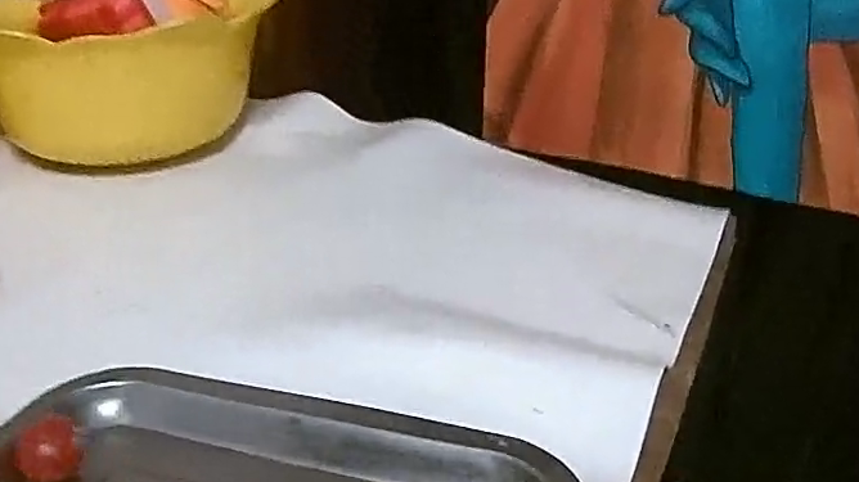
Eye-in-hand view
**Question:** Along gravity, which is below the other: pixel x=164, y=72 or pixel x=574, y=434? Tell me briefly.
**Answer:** It's pixel x=574, y=434.

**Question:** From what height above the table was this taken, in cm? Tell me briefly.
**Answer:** The camera is at 21.2 cm.

